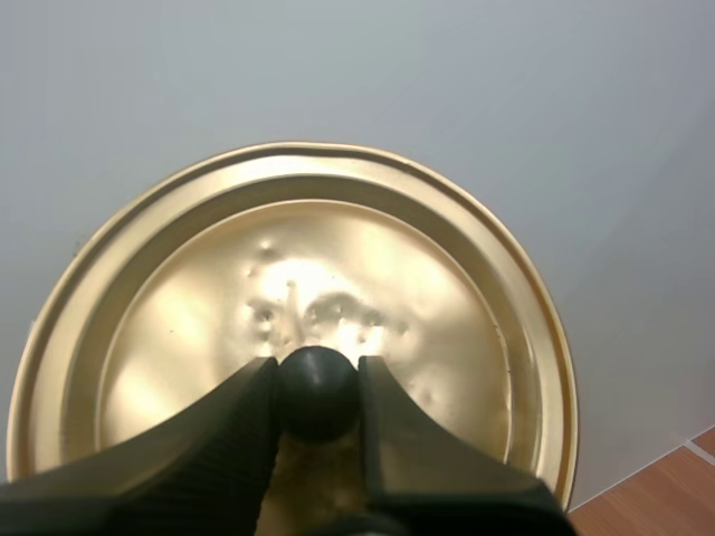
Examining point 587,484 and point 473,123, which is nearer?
point 473,123

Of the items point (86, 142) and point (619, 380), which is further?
point (619, 380)

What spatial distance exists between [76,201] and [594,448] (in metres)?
0.579

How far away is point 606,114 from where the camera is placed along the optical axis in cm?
36.9

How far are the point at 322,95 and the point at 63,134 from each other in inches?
6.22

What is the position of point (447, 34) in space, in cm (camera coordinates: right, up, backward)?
(5.8, 16.4, -30.4)

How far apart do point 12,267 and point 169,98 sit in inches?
5.61

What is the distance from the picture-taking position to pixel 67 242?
0.271 metres

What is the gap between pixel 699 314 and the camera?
500 mm

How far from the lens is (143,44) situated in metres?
0.251

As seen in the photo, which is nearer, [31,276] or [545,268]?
[31,276]

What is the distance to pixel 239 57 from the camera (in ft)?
0.883

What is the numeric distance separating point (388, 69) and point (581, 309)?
30.1 cm

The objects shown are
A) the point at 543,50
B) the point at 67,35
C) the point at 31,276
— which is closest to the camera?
the point at 67,35

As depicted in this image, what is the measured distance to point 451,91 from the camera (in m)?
0.319

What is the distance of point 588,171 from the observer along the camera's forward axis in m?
0.382

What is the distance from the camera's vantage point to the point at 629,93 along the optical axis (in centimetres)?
36.9

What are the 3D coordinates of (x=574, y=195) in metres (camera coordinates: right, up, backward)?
(0.187, 0.063, -0.386)

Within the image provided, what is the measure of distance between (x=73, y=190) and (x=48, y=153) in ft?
0.078

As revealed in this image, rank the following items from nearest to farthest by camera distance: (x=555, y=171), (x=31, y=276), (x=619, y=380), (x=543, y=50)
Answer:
(x=31, y=276) → (x=543, y=50) → (x=555, y=171) → (x=619, y=380)

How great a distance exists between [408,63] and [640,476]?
583 millimetres

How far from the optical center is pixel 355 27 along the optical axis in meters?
0.285

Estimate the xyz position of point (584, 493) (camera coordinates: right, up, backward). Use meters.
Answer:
(0.275, -0.284, -0.539)
